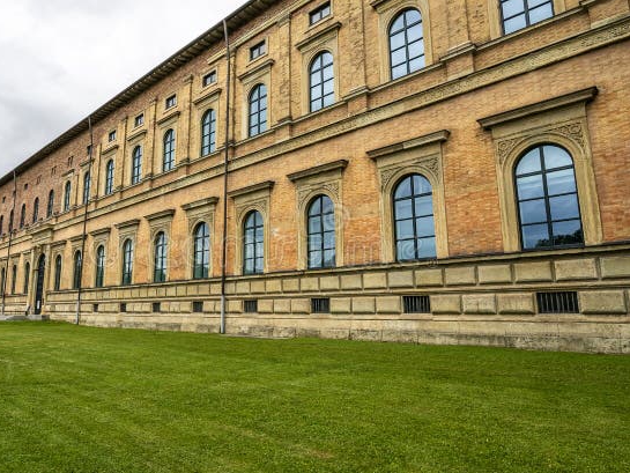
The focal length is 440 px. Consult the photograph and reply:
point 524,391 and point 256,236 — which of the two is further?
point 256,236

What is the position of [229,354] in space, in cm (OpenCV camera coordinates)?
(-206, 281, 1031)

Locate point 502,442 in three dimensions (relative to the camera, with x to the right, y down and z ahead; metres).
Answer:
(1.65, 1.84, 4.17)

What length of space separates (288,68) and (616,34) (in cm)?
1066

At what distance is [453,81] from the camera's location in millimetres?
13049

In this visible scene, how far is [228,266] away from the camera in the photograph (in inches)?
717

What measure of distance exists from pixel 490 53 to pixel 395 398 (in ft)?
34.9

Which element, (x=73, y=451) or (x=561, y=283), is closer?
(x=73, y=451)

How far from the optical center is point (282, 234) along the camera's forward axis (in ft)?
54.3

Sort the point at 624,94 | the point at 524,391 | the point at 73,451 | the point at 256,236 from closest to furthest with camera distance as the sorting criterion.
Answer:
the point at 73,451 < the point at 524,391 < the point at 624,94 < the point at 256,236

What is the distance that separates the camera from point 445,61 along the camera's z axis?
43.8 ft

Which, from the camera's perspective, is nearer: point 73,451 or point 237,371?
point 73,451

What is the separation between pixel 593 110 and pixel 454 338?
6.29 m

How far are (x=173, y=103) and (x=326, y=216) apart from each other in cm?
1311

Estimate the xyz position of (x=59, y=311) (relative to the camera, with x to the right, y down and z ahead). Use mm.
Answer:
(-17642, 5194, 28500)

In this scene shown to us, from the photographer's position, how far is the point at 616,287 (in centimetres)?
1021

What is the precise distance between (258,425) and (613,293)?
8.92 meters

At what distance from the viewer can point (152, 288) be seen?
71.6 feet

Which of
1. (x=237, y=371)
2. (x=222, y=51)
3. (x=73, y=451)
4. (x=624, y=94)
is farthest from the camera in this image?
(x=222, y=51)

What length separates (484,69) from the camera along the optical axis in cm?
1258

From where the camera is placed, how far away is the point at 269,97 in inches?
719

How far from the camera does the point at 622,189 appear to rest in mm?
10485

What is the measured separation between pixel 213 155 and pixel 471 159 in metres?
11.8
